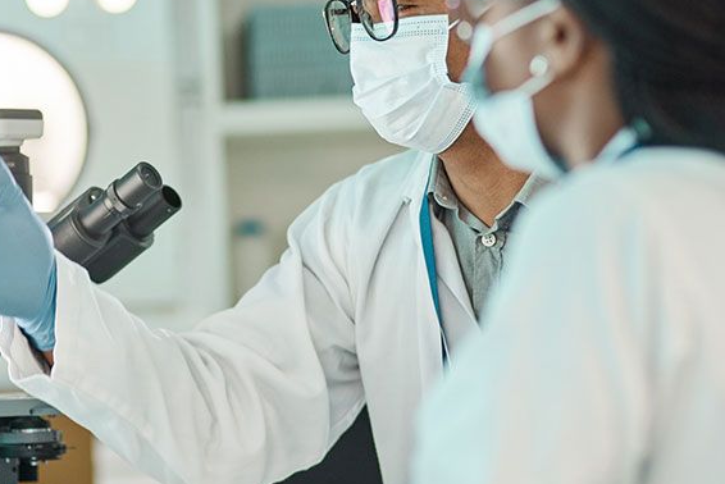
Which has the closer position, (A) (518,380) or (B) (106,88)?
(A) (518,380)

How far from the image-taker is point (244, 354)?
1630 mm

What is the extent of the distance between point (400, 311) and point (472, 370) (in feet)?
2.99

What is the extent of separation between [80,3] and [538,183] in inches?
61.0

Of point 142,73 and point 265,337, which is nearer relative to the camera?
point 265,337

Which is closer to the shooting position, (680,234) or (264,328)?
(680,234)

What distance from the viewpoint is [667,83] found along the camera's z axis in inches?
36.5

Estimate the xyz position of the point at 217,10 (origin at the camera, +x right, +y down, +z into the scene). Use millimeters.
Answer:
(-282, -448, 2823)

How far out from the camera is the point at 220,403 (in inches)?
61.5

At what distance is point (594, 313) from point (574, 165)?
10.9 inches

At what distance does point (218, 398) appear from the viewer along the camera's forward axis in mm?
1561

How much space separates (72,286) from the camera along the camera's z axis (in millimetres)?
1373

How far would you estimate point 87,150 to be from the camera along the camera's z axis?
2.91 meters

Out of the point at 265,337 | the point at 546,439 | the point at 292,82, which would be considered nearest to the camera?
the point at 546,439

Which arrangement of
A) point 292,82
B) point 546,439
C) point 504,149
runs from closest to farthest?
point 546,439, point 504,149, point 292,82

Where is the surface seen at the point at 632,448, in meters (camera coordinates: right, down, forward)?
(0.14, 0.11, 0.79)

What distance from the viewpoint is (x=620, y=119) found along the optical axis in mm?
982

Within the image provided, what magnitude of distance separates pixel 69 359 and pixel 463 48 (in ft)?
2.08

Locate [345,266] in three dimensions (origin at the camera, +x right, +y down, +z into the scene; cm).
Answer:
(-2, 3, 176)

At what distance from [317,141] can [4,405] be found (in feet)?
5.40

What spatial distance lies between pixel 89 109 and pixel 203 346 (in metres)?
1.45

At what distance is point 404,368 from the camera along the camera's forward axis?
1.72 m

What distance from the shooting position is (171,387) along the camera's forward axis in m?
1.50
